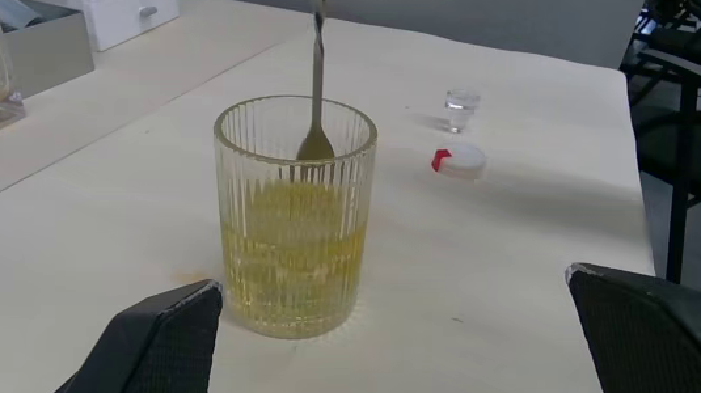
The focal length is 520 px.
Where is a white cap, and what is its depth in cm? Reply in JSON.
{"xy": [460, 160], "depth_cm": 39.3}
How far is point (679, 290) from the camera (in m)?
0.077
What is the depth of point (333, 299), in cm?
23.8
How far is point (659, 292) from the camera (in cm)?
7.7
